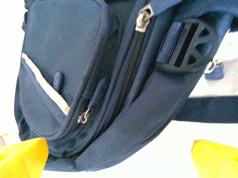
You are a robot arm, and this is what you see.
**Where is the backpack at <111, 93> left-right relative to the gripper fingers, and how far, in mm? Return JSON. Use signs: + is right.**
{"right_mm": -7}

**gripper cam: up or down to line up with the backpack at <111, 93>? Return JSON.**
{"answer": "up"}

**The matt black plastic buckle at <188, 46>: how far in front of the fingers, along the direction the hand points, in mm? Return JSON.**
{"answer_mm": 18}

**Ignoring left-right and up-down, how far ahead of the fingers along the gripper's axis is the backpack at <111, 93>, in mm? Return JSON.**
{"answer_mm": 39}

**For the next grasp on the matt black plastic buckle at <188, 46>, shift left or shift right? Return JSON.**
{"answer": "right"}

